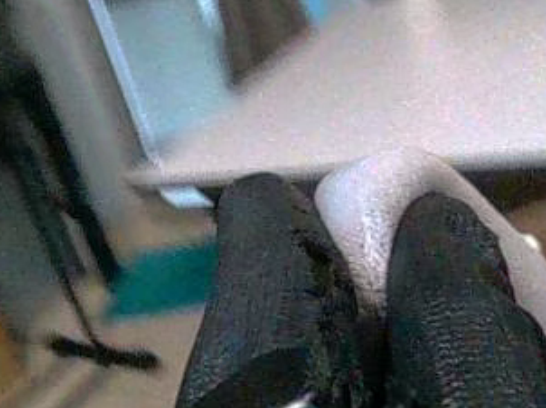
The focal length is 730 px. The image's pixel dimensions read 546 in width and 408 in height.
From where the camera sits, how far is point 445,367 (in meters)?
0.064

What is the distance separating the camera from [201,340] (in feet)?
0.226

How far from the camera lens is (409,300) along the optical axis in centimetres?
7.2

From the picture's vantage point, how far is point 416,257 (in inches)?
3.01

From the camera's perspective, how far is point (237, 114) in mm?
870

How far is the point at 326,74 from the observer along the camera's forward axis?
90.4 cm

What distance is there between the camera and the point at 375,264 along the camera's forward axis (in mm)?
81

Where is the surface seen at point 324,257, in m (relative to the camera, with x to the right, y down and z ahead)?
(0.005, 0.005, 0.072)

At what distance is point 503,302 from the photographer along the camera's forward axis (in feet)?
0.228

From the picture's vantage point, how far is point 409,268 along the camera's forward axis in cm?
7.6
